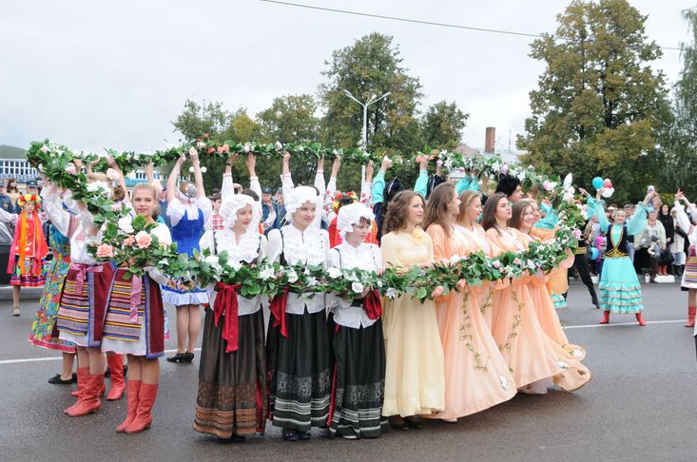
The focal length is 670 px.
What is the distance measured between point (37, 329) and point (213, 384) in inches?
97.1

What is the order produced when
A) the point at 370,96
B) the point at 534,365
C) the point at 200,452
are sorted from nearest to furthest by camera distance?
the point at 200,452 → the point at 534,365 → the point at 370,96

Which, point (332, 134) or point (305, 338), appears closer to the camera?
point (305, 338)

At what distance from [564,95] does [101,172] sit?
3227 cm

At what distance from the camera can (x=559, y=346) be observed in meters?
6.86

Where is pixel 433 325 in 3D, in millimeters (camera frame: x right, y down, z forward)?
(723, 808, 5747)

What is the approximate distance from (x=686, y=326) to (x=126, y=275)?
9210 millimetres

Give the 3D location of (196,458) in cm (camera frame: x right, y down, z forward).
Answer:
(-110, 165, 487)

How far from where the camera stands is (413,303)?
571cm

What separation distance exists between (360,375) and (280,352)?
0.66 metres

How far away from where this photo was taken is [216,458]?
487 centimetres

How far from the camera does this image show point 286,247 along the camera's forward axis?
5.51m

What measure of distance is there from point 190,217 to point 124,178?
2.77 feet

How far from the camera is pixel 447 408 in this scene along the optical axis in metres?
5.66

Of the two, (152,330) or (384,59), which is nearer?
(152,330)

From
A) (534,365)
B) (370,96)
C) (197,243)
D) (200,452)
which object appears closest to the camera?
(200,452)

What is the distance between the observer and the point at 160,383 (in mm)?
6880

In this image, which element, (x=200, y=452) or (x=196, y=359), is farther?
(x=196, y=359)

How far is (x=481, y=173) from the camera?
7.71 meters

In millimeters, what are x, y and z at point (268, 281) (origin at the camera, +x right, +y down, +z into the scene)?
(-604, 385, 5097)

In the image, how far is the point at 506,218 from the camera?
275 inches

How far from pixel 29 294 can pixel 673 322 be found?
1226 cm

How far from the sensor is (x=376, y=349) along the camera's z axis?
17.9ft
